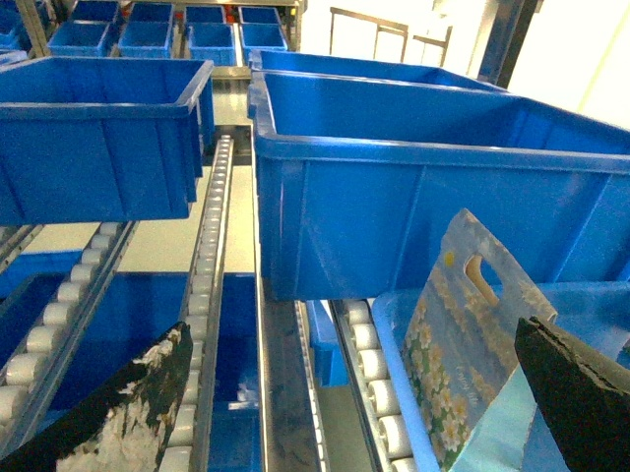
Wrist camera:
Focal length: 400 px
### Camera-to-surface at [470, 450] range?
Around 10.4 in

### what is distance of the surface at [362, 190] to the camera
Around 13.2 in

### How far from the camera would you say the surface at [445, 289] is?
Around 11.7 in

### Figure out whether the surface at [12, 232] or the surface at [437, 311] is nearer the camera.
The surface at [437, 311]

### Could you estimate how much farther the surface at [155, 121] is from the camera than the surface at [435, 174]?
Around 6.4 in

